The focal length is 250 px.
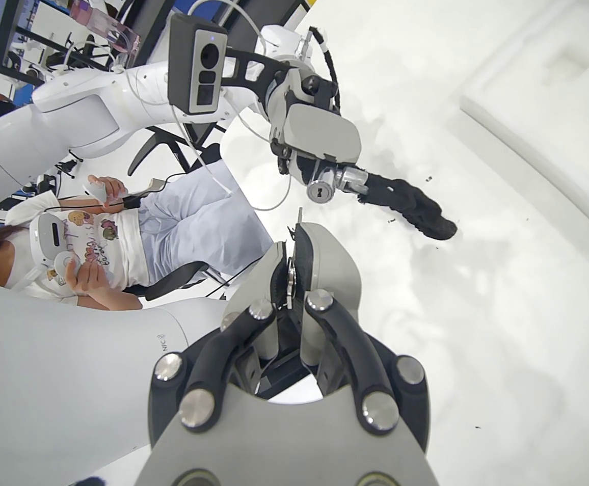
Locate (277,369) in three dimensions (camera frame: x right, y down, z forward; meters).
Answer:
(-0.065, 0.448, 0.859)

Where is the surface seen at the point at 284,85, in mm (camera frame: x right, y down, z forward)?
(-11, -152, 230)

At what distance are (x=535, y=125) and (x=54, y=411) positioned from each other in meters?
0.634

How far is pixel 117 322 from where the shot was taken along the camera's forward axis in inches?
14.01

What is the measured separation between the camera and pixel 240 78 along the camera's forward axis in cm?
25.2

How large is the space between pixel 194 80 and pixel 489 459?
0.563 metres

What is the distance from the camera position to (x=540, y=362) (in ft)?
0.912

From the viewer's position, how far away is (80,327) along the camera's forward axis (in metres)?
0.304

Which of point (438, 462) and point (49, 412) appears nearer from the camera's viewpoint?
point (49, 412)

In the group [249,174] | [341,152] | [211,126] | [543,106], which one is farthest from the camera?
[211,126]

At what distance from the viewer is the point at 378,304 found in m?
0.404

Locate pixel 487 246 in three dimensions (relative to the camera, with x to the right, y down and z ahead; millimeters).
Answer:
(267, 5, 322)

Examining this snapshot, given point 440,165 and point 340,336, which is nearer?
point 340,336

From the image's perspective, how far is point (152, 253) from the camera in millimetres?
782

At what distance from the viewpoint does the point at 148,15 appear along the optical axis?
2.429 feet

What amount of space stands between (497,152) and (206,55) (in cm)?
38.0

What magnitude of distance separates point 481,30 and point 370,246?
37.6cm

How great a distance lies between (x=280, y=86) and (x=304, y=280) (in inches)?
8.53

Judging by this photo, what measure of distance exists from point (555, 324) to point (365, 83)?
0.472m

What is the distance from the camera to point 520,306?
296 mm

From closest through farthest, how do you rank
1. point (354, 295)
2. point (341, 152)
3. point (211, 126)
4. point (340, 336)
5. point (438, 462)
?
1. point (340, 336)
2. point (354, 295)
3. point (341, 152)
4. point (438, 462)
5. point (211, 126)

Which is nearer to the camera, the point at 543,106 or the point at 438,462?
the point at 543,106

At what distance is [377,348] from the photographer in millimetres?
79
